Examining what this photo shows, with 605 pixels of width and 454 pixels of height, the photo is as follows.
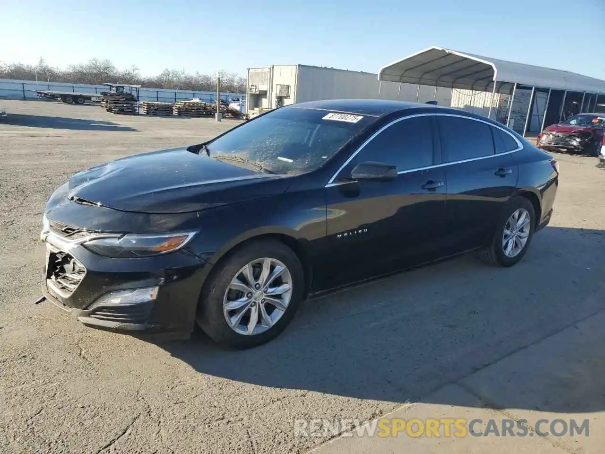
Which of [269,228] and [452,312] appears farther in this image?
[452,312]

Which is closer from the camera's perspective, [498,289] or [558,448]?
[558,448]

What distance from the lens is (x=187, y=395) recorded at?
9.34 feet

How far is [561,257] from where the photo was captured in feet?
19.2

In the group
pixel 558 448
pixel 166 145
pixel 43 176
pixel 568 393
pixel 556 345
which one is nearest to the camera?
pixel 558 448

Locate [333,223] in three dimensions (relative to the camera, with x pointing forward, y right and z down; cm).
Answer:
(360, 23, -3)

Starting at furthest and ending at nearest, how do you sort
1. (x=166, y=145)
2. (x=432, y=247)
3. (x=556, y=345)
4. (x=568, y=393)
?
(x=166, y=145)
(x=432, y=247)
(x=556, y=345)
(x=568, y=393)

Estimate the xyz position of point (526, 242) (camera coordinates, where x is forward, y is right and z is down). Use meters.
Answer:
(5.51, 2.59, 0.18)

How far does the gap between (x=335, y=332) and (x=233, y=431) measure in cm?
130

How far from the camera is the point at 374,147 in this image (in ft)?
12.9

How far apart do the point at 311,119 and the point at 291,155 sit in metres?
0.60

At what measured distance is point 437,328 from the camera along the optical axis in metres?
3.87

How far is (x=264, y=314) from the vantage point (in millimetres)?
3367

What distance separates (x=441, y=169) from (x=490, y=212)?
3.00ft

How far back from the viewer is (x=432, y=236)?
438 centimetres

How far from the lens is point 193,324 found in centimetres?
309

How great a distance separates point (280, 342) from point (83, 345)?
4.45 ft

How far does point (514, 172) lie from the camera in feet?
16.9

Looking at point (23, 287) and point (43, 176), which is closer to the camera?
point (23, 287)

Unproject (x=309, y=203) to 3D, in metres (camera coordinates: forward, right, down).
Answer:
(3.47, 0.05, -0.17)

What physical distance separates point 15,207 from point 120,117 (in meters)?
23.7

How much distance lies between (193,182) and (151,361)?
1.24m

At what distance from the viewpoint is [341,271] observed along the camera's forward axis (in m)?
3.77
